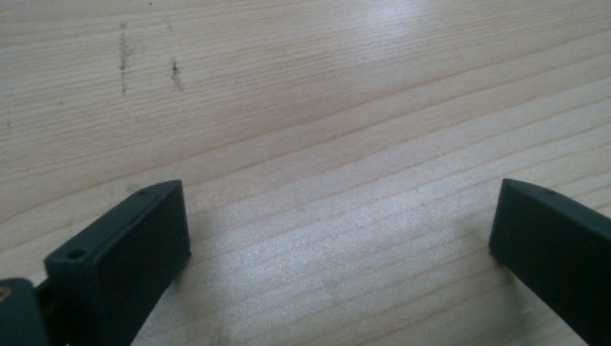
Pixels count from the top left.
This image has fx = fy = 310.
| camera-to-point at <260, 332> distance (centimetres) | 9.0 |
| camera-to-point at <580, 33> distance (centimetres) | 13.9 |
| camera-to-point at <185, 214> distance (centimetres) | 8.5 |
